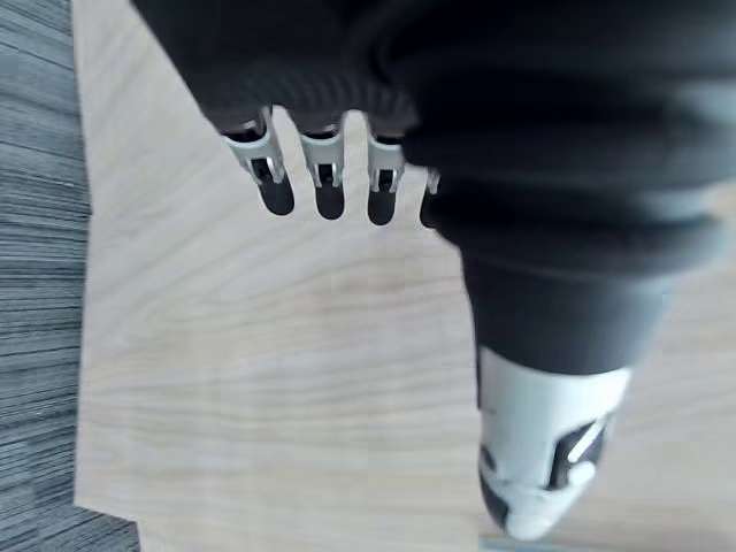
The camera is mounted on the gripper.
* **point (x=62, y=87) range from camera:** 60.3cm
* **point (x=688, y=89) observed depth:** 3.8cm
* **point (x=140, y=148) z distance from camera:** 49.5cm
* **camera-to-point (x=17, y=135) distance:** 53.7cm
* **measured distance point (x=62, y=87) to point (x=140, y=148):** 28.6cm
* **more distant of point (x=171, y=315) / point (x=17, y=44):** Point (x=17, y=44)
